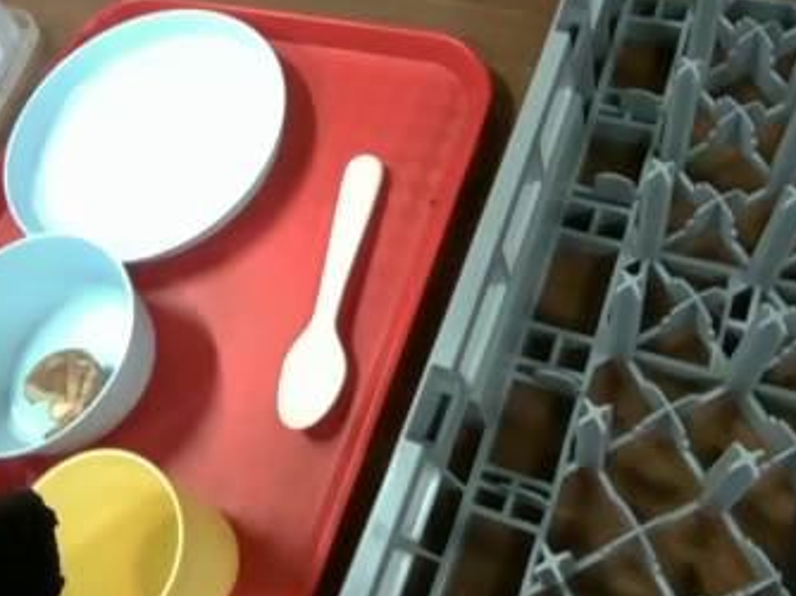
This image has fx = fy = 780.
(1) Laying a cloth over one half of the frame, right or left, which half leaves the plate @ (148, 132) covered?
Options: left | right
Solution: left
(2) Cutting the print down the middle and keeping only the right piece, would you still have most of the plate @ (148, 132)?
Options: no | yes
Solution: no
